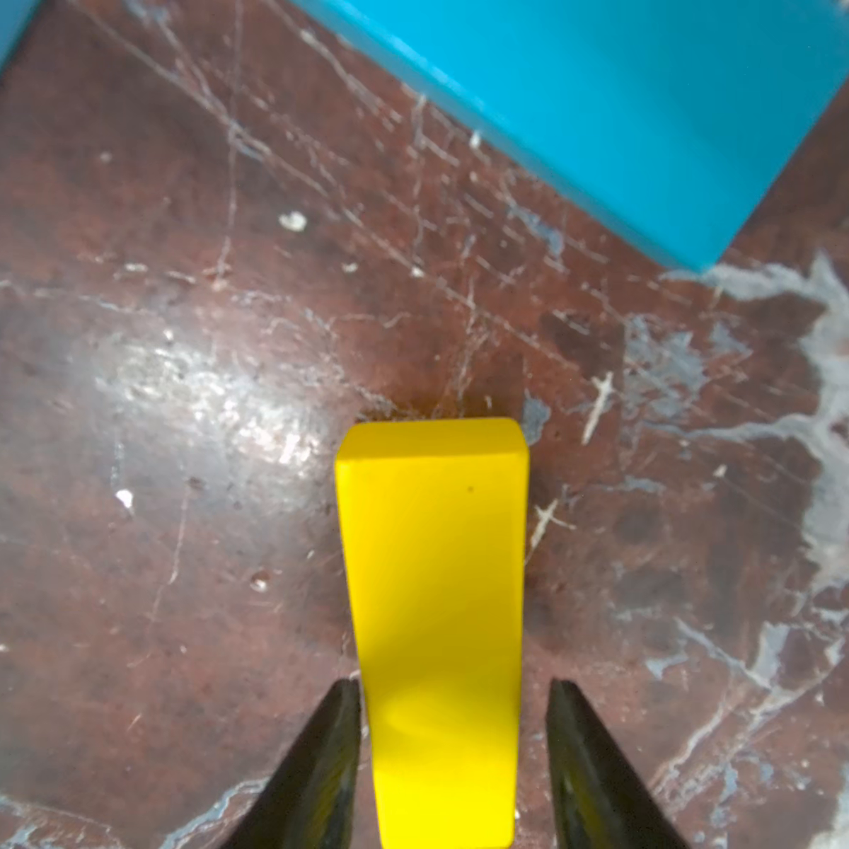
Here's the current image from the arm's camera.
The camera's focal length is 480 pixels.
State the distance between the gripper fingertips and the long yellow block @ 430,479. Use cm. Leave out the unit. 4.9
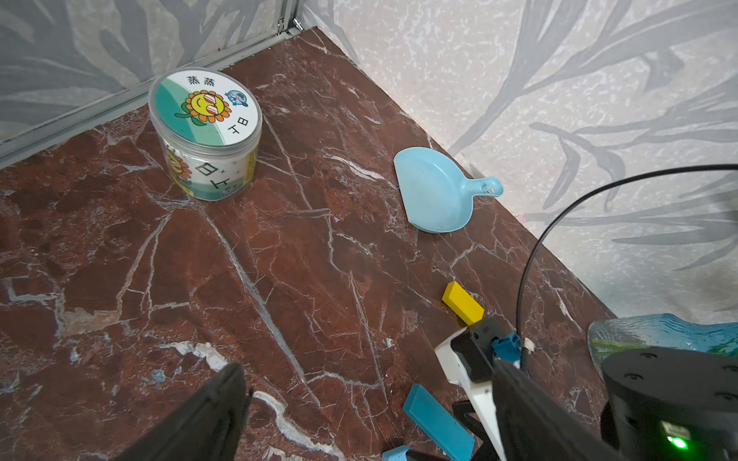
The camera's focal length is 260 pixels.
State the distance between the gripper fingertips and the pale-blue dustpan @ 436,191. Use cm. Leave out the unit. 38.7
